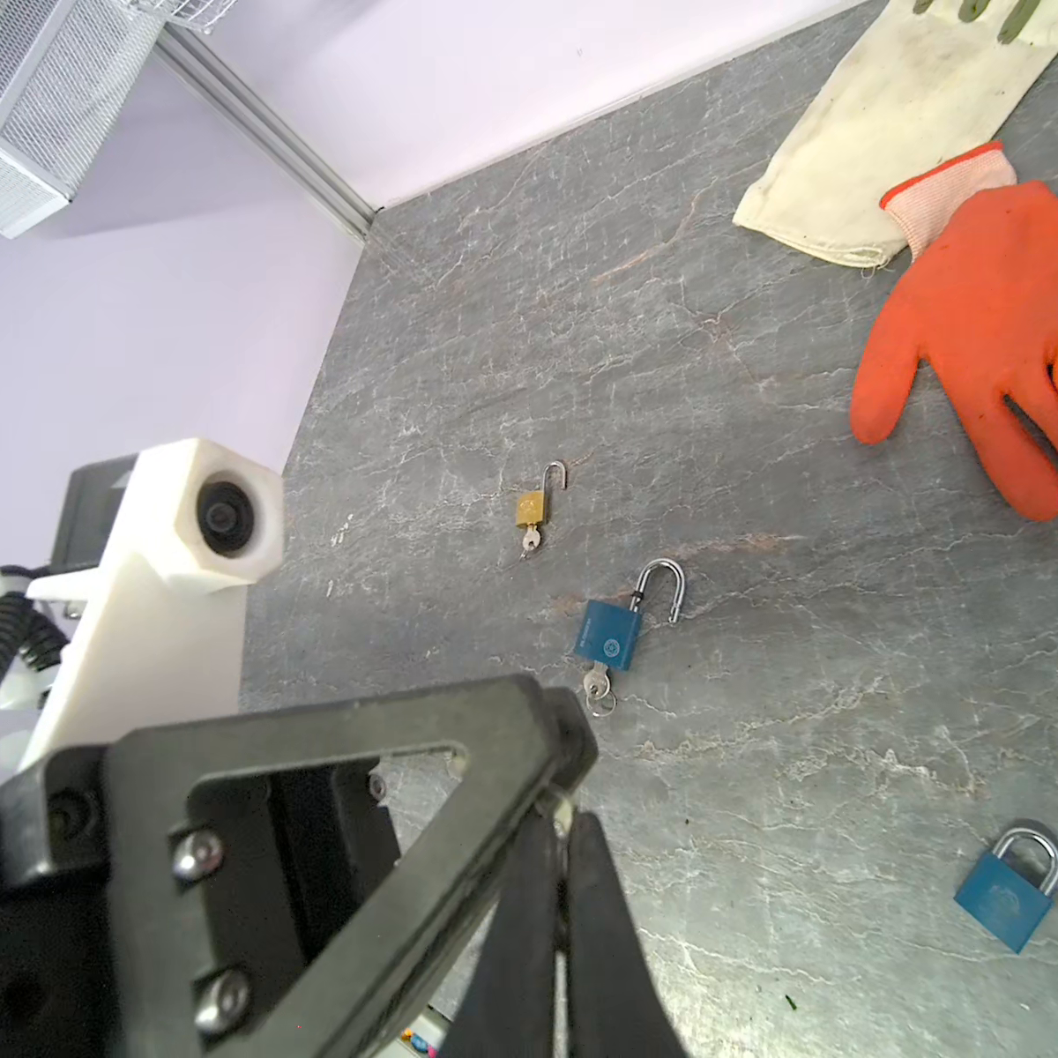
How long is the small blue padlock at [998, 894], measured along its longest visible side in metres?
about 0.043 meters
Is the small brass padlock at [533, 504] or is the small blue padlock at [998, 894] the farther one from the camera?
the small brass padlock
